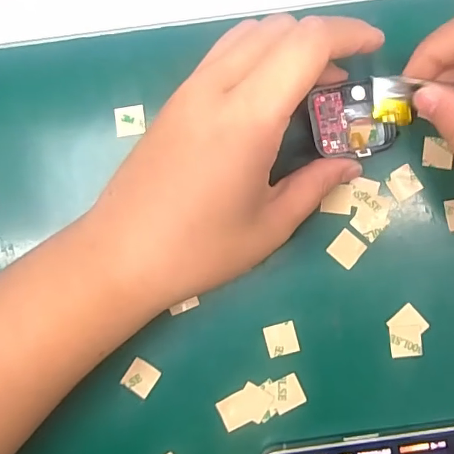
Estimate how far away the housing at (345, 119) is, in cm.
23.6
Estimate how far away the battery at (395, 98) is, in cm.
23.0
